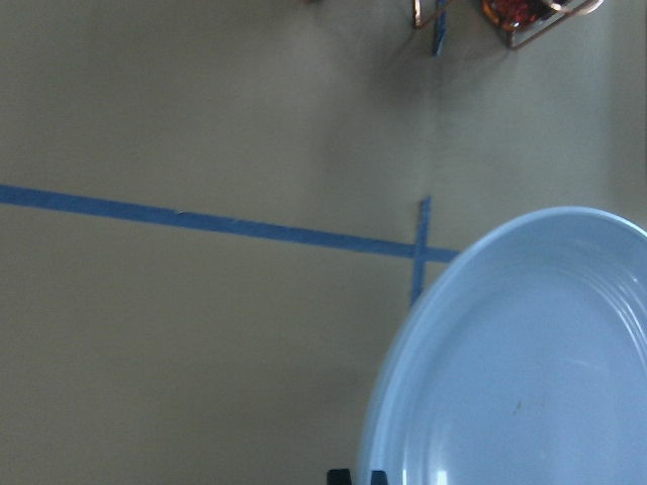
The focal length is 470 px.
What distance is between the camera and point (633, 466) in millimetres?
221

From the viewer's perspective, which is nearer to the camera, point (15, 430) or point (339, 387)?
point (15, 430)

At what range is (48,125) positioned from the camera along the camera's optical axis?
0.257 meters

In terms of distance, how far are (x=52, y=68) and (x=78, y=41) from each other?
0.022m

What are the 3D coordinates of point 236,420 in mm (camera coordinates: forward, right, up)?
(284, -53, -106)

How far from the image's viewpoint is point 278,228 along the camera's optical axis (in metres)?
0.303

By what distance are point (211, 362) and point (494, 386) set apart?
6.36 inches

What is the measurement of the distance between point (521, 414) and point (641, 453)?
0.225 ft

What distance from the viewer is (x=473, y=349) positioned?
0.200 meters

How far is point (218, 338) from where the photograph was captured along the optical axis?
28.4cm

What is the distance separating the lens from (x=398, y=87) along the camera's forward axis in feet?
1.138

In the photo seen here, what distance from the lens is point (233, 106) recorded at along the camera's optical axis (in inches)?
11.71

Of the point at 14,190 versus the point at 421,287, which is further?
the point at 421,287

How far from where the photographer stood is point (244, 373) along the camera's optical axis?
289mm

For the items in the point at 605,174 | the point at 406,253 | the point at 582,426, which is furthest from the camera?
the point at 605,174

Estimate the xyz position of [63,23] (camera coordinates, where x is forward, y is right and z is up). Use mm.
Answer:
(263, -147, 125)

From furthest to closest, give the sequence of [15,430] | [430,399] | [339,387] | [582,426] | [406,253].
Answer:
1. [406,253]
2. [339,387]
3. [15,430]
4. [582,426]
5. [430,399]

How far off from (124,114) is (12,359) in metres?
0.147

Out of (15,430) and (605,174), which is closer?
(15,430)

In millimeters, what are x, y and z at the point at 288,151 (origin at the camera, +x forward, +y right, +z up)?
(310, -23, 62)

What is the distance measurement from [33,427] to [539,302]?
0.861ft

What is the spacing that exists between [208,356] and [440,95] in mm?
254

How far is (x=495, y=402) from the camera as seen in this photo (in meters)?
0.204
